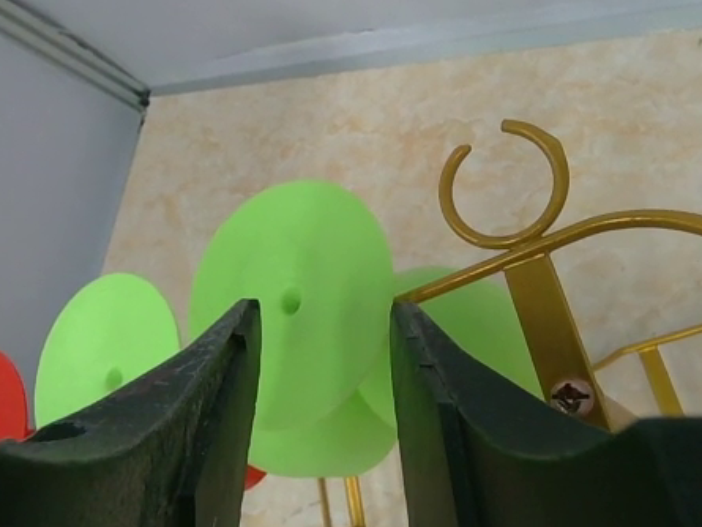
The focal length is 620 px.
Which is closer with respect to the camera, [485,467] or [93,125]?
[485,467]

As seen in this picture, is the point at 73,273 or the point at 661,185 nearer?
the point at 661,185

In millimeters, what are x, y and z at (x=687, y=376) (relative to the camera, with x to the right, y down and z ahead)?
(226, 76, 421)

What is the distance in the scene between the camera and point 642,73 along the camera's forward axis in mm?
487

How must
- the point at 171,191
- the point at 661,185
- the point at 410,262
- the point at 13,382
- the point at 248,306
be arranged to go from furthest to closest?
the point at 171,191, the point at 410,262, the point at 661,185, the point at 13,382, the point at 248,306

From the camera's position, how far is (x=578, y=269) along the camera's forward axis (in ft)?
1.56

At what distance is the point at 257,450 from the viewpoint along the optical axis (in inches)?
10.87

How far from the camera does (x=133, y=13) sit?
0.69 metres

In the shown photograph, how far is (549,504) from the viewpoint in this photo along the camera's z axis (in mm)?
50

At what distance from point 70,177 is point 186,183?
0.612 feet

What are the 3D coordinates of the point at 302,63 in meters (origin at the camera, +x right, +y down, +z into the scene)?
(-0.056, -0.228, 0.693)

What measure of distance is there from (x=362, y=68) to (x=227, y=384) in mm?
586

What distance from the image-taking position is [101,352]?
222mm

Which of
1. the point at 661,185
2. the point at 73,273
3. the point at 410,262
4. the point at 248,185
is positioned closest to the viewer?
the point at 661,185

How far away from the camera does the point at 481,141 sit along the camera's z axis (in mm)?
546

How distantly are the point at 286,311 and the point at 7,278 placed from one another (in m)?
0.68

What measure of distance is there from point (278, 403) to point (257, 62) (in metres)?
0.62

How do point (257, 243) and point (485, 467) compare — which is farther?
point (257, 243)

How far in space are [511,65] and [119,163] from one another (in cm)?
56.2

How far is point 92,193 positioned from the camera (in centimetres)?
83.2

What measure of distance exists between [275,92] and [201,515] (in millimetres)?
663

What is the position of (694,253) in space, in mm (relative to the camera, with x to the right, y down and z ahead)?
(242, -8, 436)

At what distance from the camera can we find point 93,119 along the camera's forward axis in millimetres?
827
